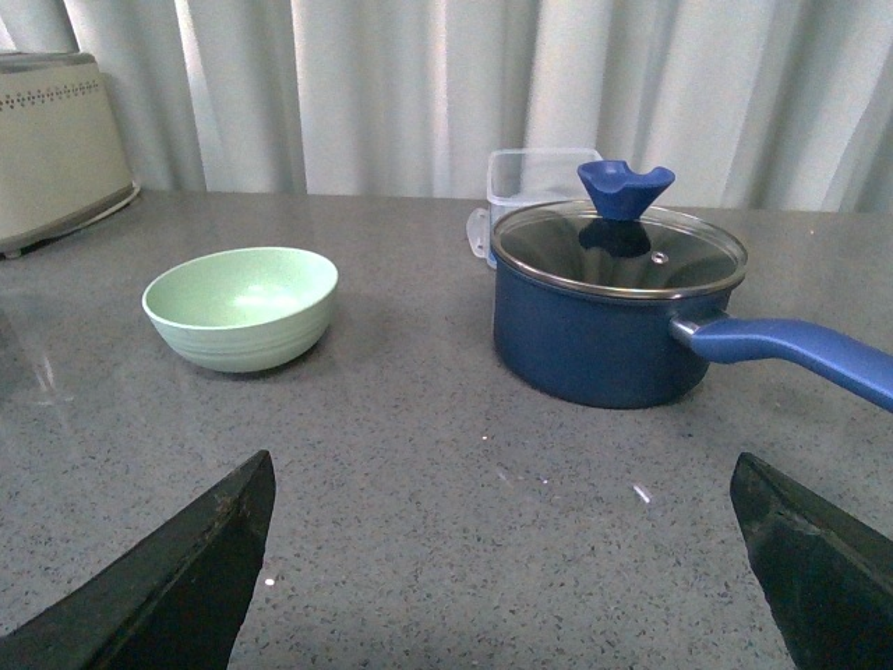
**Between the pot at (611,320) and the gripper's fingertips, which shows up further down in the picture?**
The gripper's fingertips.

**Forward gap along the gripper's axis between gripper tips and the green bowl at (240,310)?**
Roughly 32.9 cm.

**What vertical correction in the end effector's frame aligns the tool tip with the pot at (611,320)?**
Down by 8.2 cm.

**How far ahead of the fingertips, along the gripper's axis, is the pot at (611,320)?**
Roughly 21.2 cm.

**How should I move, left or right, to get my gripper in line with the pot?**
Right.

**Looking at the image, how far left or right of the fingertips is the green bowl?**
Left by 17.8 cm.

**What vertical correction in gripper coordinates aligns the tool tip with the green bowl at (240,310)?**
Down by 13.5 cm.

